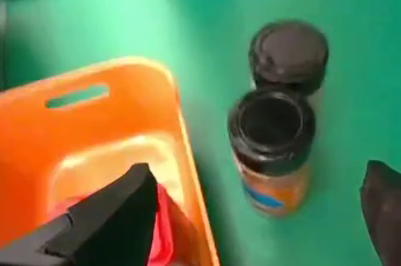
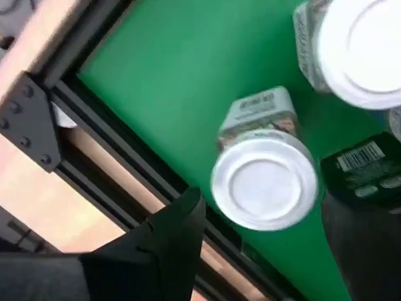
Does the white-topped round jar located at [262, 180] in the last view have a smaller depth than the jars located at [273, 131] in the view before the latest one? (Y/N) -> Y.
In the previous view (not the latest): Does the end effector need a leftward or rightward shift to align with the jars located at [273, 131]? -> Right.
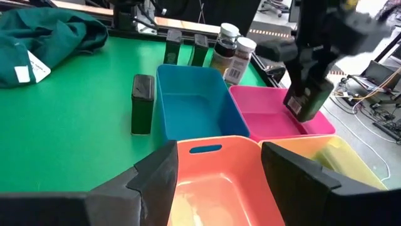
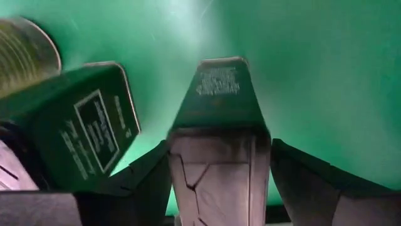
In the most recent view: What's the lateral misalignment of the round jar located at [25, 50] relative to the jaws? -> Left by 0.112 m.
